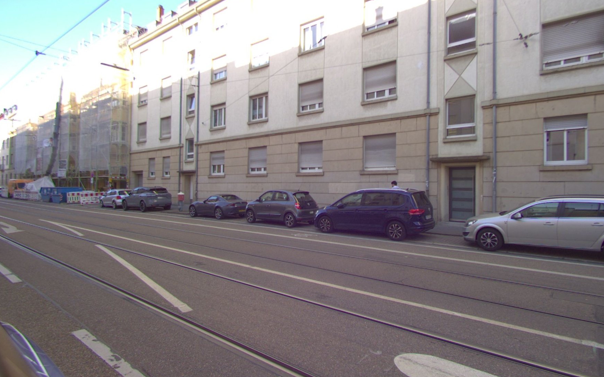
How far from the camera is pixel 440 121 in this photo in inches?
551

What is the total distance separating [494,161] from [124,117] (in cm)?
3176

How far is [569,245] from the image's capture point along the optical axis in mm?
8270

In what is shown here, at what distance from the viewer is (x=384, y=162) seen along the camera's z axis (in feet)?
51.8

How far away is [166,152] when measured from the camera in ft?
92.5

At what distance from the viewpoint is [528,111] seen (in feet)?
39.5

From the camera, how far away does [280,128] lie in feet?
65.2

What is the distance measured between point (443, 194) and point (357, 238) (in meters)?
4.97

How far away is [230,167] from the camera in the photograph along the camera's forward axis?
74.7ft

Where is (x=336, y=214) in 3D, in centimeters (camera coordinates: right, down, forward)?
(126, 92, 1239)

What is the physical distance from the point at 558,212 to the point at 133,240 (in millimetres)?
10967

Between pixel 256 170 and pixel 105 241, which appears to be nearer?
pixel 105 241

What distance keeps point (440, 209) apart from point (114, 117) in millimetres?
31317

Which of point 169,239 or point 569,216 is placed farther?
point 169,239

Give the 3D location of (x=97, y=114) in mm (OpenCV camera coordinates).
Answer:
(-19580, -6893, 33006)

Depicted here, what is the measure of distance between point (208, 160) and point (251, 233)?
14.1 metres

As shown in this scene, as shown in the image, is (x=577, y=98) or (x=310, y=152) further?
(x=310, y=152)

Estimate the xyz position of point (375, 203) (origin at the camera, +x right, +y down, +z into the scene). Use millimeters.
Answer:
(2523, 492, 11736)

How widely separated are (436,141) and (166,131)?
73.6 ft

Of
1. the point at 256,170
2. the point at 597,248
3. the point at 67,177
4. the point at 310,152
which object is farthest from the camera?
the point at 67,177

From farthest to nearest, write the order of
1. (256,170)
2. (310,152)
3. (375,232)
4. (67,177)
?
(67,177), (256,170), (310,152), (375,232)

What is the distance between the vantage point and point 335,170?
17.4 meters

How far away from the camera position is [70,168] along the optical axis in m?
37.6
